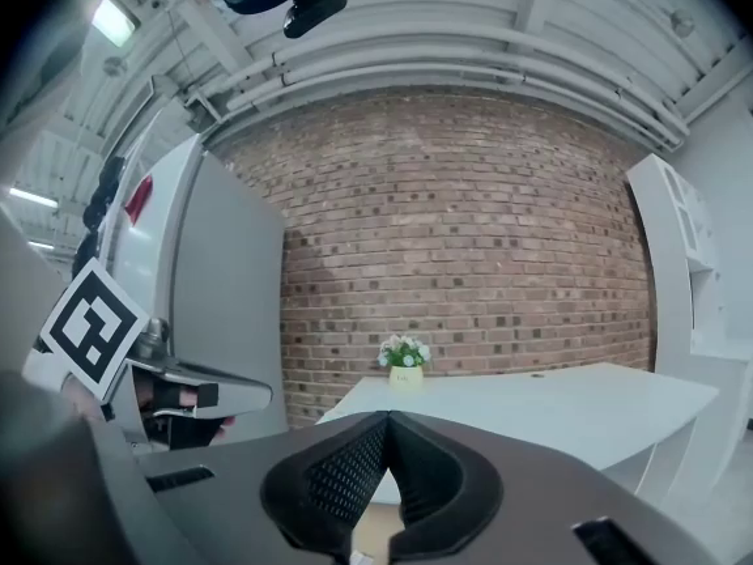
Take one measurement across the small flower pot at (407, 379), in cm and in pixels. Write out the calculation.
Actual size ≈ 11.8 cm
Edge pixels: (390, 379), (422, 379)
Size in pixels = 422 − 390 = 32 px
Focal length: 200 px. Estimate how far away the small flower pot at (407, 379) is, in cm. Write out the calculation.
Distance = focal length × actual size / size in pixels = 200 × 11.8 / 32 = 73.8 cm
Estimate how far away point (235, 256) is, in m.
0.54
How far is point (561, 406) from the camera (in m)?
0.42
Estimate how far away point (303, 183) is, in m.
0.88
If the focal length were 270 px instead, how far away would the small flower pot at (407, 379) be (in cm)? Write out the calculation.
Distance = focal length × actual size / size in pixels = 270 × 11.8 / 32 = 99.6 cm
